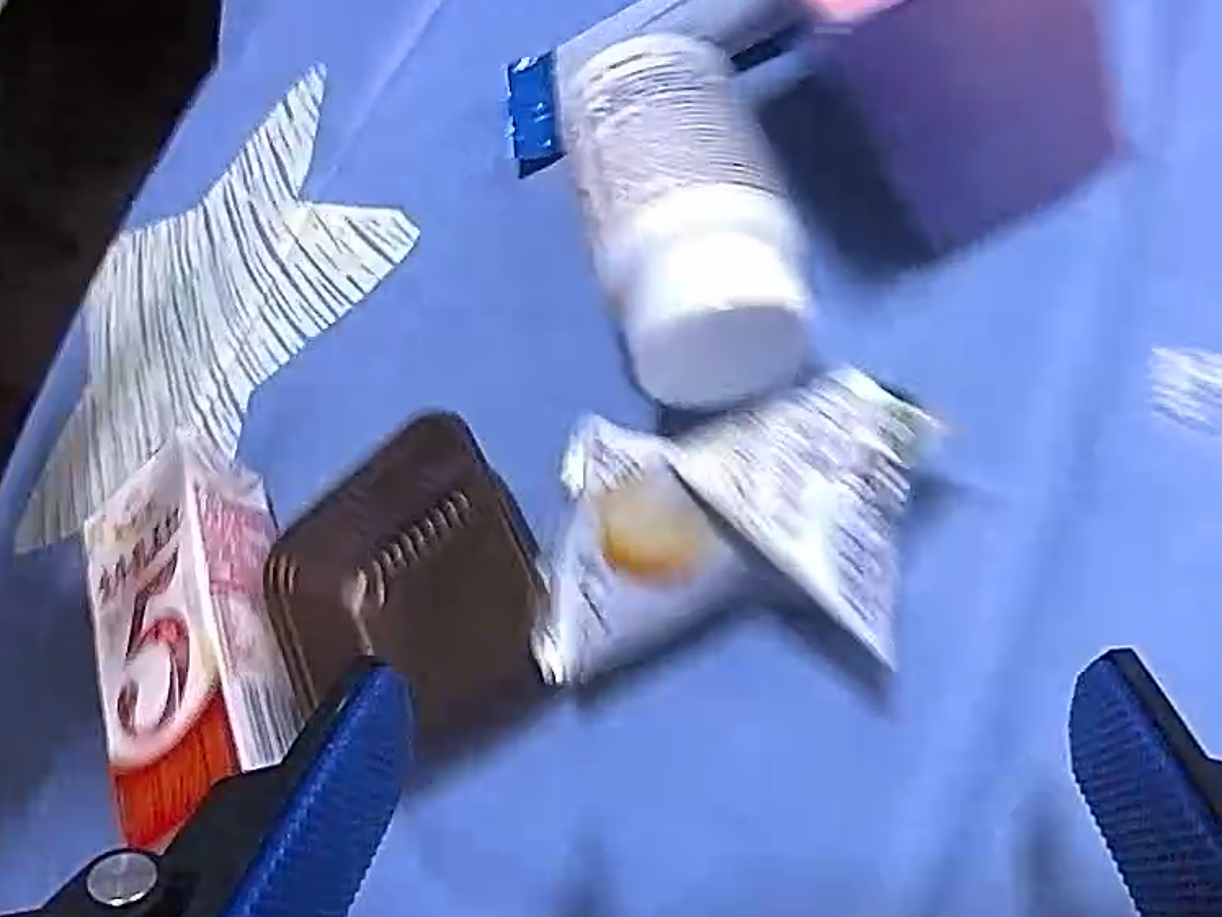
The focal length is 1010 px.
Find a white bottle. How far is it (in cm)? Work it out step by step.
Location: (688, 201)
Edge pixels: (594, 253), (783, 187)
Size in pixels = sqrt((783 - 594)**2 + (253 - 187)**2) = 200 px
Physical size ~ 4.2 cm
Depth = focal length * physical size / size in pixels = 1010 * 4.2 / 200 = 21.2 cm
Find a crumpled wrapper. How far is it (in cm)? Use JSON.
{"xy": [737, 512], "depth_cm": 18.7}
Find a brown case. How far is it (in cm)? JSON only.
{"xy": [410, 568], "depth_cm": 21.1}
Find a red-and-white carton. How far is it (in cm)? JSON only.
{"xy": [182, 633], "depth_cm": 22.2}
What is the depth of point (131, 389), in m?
0.34
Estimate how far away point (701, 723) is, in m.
0.20
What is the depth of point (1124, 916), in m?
0.15
